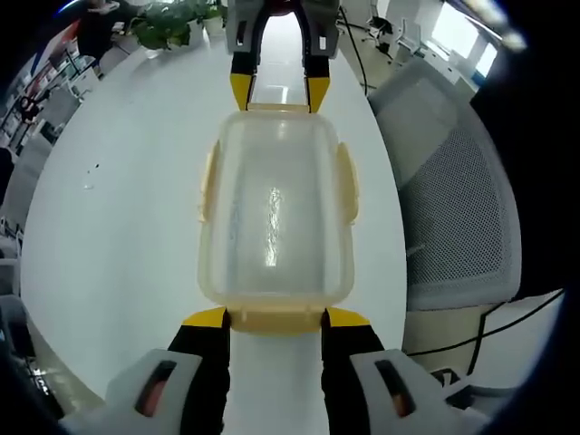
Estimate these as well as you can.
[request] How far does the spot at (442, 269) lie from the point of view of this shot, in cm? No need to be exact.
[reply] 19 cm
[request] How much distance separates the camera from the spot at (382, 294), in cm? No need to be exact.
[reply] 21 cm
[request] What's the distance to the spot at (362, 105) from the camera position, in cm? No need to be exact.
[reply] 33 cm
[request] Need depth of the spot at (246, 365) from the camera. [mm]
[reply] 178 mm
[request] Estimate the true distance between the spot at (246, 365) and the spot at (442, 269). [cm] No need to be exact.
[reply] 29 cm
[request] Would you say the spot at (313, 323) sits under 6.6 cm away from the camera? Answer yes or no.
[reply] no
